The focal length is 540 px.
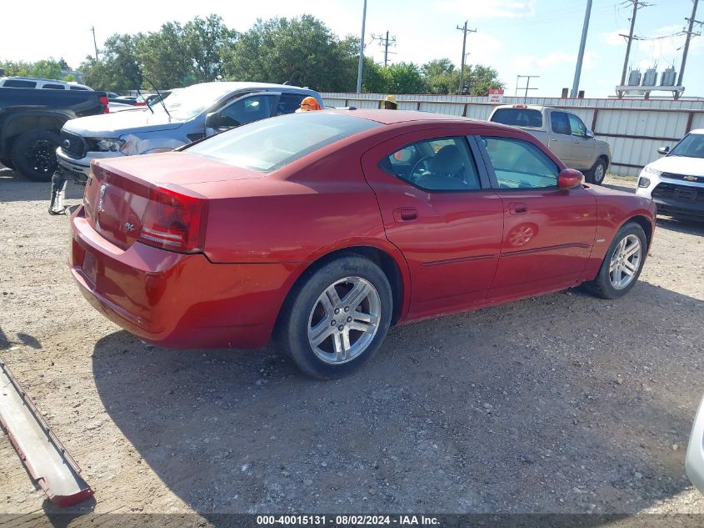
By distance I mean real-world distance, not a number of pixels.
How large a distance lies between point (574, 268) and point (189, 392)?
3.25 metres

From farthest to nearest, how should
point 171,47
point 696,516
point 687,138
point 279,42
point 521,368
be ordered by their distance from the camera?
point 171,47
point 279,42
point 687,138
point 521,368
point 696,516

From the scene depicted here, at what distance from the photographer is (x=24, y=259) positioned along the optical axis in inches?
199

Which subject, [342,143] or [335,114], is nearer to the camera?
[342,143]

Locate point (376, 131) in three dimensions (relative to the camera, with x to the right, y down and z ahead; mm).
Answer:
(152, -833, 3391)

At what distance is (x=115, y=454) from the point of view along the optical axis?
2529 millimetres

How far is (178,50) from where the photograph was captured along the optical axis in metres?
55.4

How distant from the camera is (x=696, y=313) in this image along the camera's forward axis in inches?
196

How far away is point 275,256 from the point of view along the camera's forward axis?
2801mm

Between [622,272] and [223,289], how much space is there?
161 inches

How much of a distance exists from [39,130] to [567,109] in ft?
55.8

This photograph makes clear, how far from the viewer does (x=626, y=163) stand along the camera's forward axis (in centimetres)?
1731

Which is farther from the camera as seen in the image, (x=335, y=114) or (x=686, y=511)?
(x=335, y=114)

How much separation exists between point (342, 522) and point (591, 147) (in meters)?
13.5

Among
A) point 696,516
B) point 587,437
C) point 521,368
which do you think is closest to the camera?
point 696,516

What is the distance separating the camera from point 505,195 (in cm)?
387

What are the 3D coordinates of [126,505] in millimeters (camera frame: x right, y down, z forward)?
(-932, 998, 2227)

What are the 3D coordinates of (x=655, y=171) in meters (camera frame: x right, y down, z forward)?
(5.38, -1.64, 9.57)

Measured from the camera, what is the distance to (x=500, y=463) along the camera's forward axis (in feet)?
8.73

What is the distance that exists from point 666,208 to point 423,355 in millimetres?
7424

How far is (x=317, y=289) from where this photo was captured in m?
3.00

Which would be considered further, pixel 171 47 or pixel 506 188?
pixel 171 47

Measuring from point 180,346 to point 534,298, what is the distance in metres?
3.44
